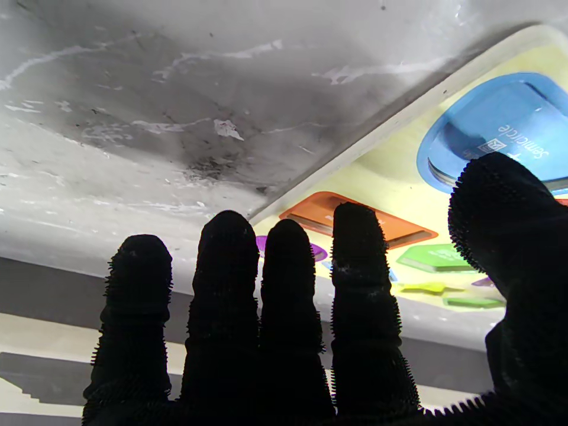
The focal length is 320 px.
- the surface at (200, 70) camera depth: 7.6 centimeters
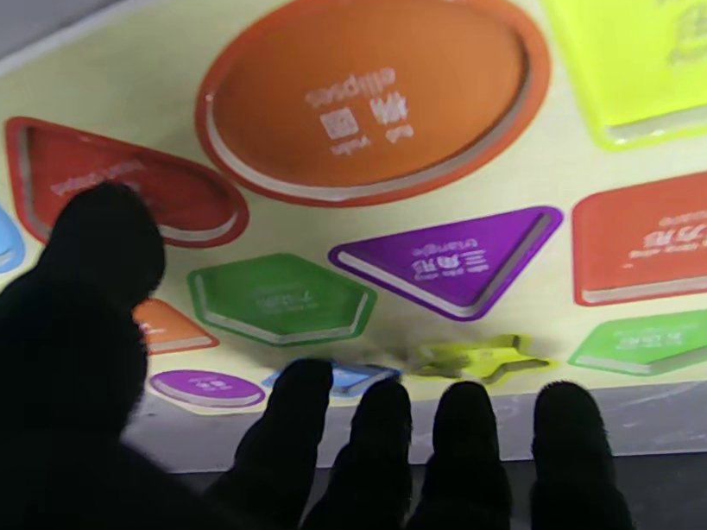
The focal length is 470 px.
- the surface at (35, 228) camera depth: 11.2 centimeters
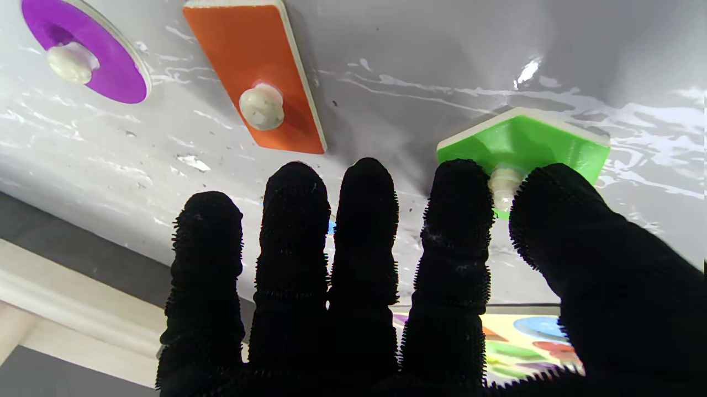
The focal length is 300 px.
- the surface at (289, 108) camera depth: 10.0 centimeters
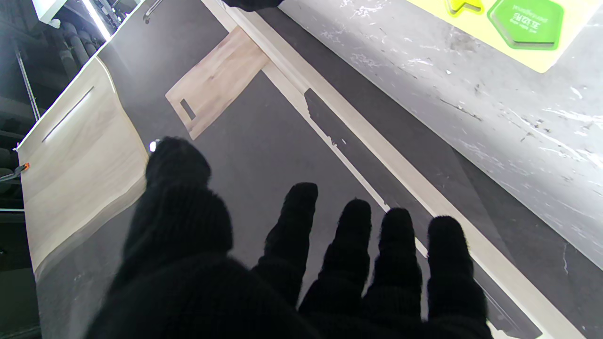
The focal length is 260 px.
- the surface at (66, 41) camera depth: 246.2 centimeters
